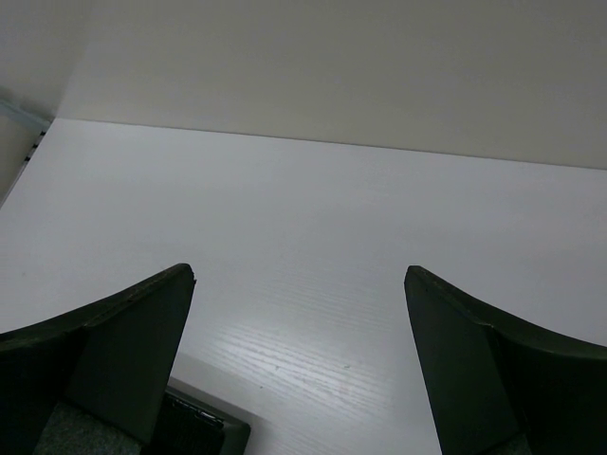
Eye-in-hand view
<question>Depth of the spot at column 196, row 186 from the viewer? Use a full sentence.</question>
<answer>From the viewpoint of this photo, the spot at column 196, row 186 is 511 mm away.</answer>
<question>Length of the straight line joining the spot at column 196, row 186 and the spot at column 331, row 347? Use a full sentence.</question>
<answer>The distance of the spot at column 196, row 186 from the spot at column 331, row 347 is about 287 mm.</answer>
<question>Compute the norm of the vector from the spot at column 494, row 360 to the spot at column 515, row 294. Use a full sentence.</question>
<answer>A straight line from the spot at column 494, row 360 to the spot at column 515, row 294 would be 294 mm long.</answer>
<question>Farther one, the spot at column 331, row 347 or the spot at column 305, row 45? Use a full sentence.</question>
<answer>Checking the spot at column 331, row 347 against the spot at column 305, row 45, the farther from the camera turns out to be the spot at column 331, row 347.</answer>
<question>What's the distance between the spot at column 305, row 45 and the spot at column 585, row 231? Use a full sentence.</question>
<answer>The actual distance between the spot at column 305, row 45 and the spot at column 585, row 231 is close to 297 mm.</answer>
<question>How far is the spot at column 269, row 245 from me, looking through this camera? Use a full sentence.</question>
<answer>The spot at column 269, row 245 is at a depth of 436 mm.</answer>
<question>Identify the one closer to the camera: the spot at column 515, row 294 or the spot at column 494, row 360. Use a full sentence.</question>
<answer>For the spot at column 515, row 294 versus the spot at column 494, row 360, closer to the camera is the spot at column 494, row 360.</answer>
